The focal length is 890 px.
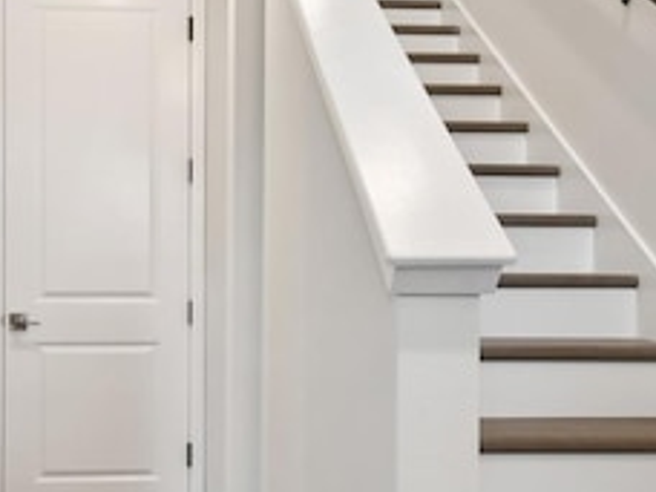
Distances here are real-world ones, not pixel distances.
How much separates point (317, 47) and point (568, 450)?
969mm

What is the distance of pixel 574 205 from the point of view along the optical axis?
272 cm

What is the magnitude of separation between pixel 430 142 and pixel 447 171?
9cm

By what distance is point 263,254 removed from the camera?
103 inches

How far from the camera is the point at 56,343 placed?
3562 mm

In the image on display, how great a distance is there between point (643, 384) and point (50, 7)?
2687 millimetres

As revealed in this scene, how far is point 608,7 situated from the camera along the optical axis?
2574 mm

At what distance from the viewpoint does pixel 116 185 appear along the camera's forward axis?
11.9 feet

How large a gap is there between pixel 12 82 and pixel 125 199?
676 mm

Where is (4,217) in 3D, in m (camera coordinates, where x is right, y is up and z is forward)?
(-1.35, 0.12, 3.53)

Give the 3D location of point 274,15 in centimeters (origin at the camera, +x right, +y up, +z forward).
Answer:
(-15, 59, 230)

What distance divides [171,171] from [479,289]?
2684 millimetres

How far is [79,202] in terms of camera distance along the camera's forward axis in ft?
11.8

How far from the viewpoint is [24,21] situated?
3.56m

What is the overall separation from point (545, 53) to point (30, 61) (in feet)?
6.66

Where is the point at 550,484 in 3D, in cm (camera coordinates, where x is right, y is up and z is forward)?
(44, -49, 190)

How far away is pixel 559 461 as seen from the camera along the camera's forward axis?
1.90 meters

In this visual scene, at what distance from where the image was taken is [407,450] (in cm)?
113
